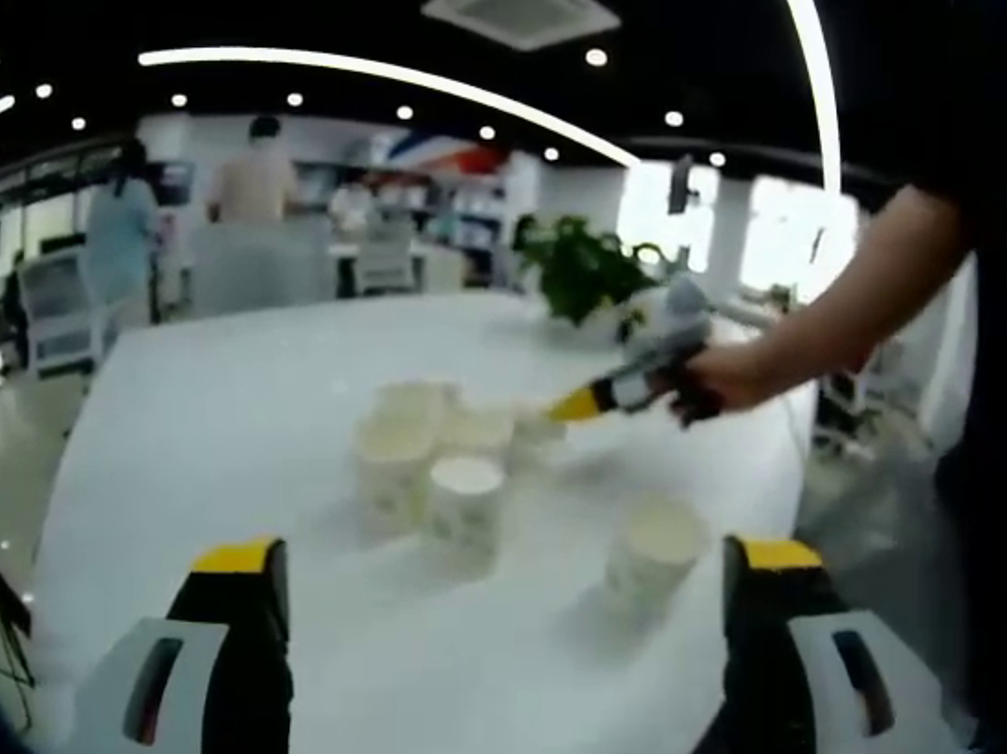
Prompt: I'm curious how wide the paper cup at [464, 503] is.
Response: ~5.3 centimeters

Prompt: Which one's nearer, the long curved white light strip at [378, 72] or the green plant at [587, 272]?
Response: The green plant

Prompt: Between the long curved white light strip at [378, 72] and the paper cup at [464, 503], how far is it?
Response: ~394.3 centimeters

